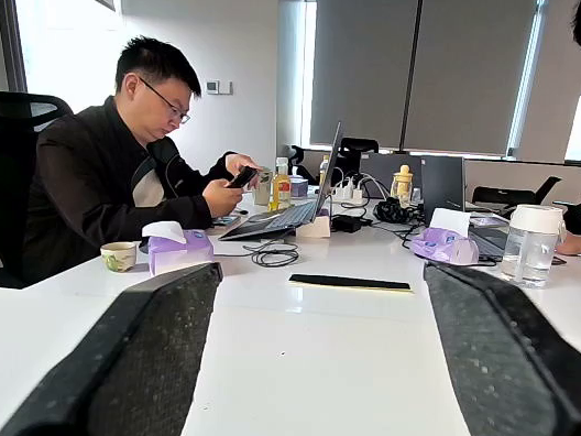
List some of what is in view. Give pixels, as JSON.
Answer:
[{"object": "water bottle", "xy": [530, 244]}]

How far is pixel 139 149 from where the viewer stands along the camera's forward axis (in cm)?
98.8

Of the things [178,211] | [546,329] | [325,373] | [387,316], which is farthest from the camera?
[178,211]

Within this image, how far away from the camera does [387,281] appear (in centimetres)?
60.4

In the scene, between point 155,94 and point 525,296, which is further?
point 155,94

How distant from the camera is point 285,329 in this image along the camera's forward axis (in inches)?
16.88

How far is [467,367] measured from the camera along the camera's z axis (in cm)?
6.9

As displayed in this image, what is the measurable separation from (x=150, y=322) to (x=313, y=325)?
40.2 centimetres

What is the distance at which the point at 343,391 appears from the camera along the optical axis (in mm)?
319

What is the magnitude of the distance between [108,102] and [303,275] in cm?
76.0

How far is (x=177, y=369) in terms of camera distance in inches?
2.92

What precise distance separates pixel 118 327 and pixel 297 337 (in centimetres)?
37.5

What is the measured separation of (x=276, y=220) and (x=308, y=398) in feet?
1.966

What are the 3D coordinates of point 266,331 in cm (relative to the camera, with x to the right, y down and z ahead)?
(-3.0, 14.7, 42.1)

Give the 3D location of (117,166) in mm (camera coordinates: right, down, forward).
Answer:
(-454, -131, 933)

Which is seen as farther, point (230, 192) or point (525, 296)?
point (230, 192)

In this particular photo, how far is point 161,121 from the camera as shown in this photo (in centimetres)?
97.0

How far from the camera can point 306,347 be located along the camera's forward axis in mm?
392
